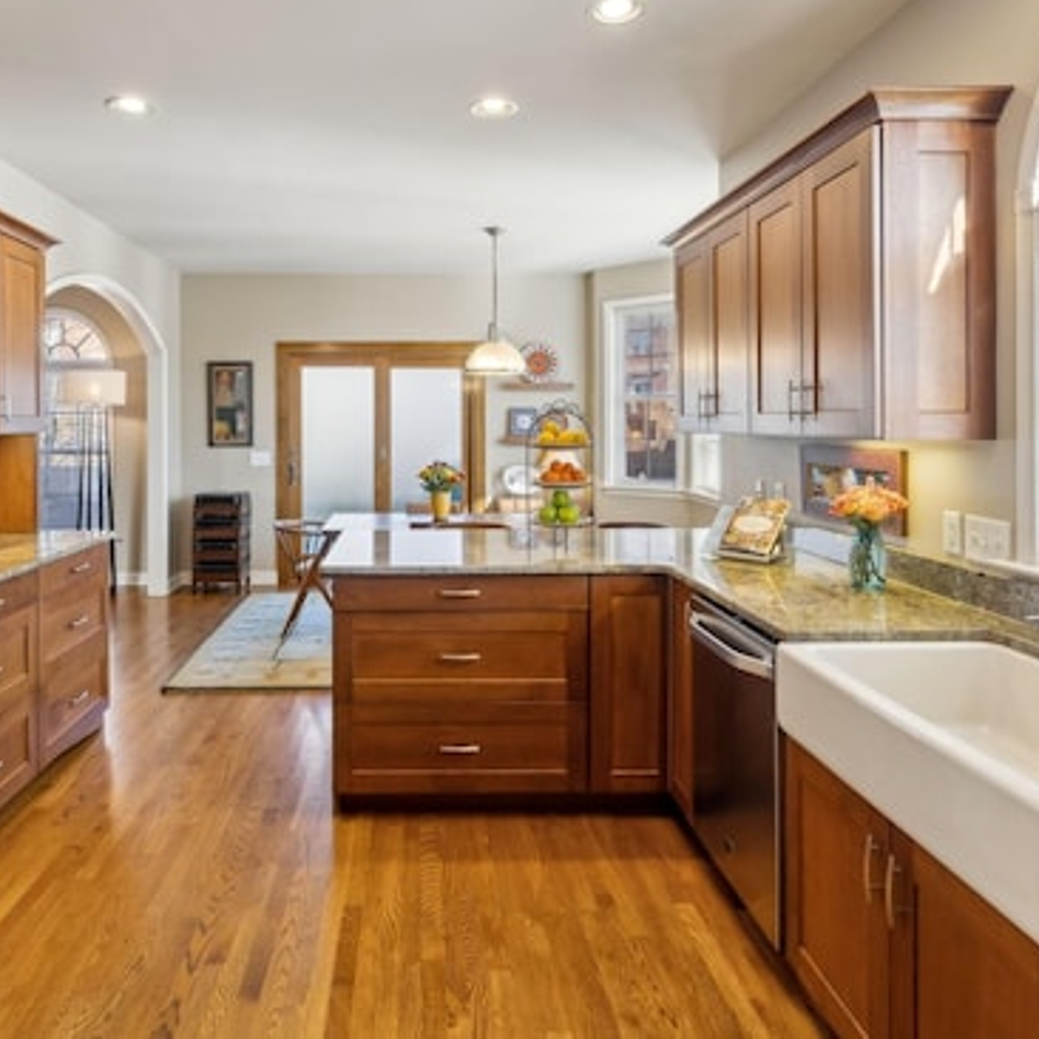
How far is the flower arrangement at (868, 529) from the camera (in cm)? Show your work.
Endpoints: (869, 480), (868, 591)
Physical span: about 32.0 cm
Span in the image = sqrt((869 - 868)^2 + (591 - 480)^2) = 111 px
Focal length: about 870 px
Depth = focal length * physical span / span in the image = 870 * 32.0 / 111 = 250.8 cm
